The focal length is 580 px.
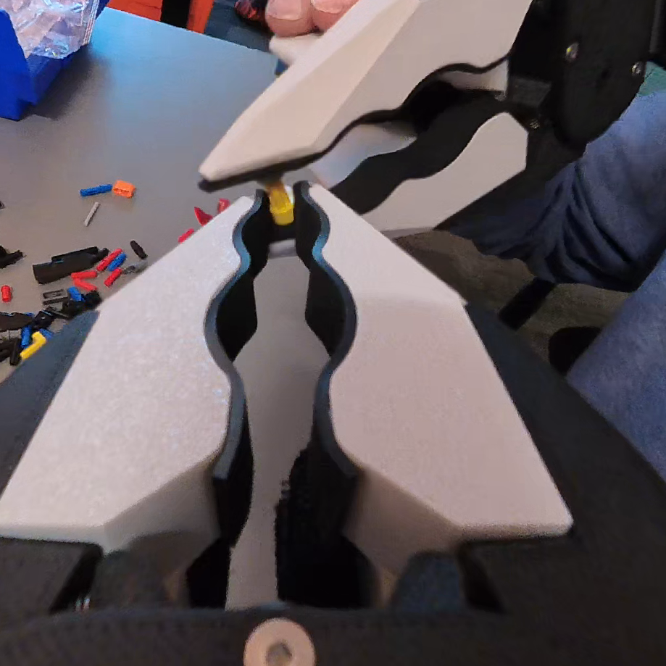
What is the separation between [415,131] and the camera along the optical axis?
184 mm

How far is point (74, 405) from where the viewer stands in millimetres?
77

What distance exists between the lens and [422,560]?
64 millimetres

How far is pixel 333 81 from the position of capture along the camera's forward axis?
128mm

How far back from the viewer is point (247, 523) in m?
0.332

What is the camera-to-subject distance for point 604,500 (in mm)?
72

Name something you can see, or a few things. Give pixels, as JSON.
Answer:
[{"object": "small yellow pin", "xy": [280, 212]}]
